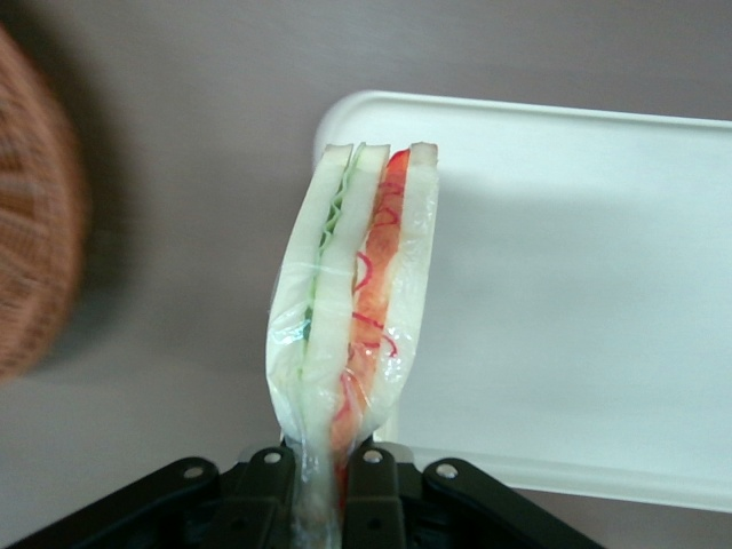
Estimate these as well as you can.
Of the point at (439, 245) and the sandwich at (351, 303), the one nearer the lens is the sandwich at (351, 303).
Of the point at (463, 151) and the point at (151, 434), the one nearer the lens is the point at (463, 151).
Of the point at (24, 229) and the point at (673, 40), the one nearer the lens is the point at (673, 40).
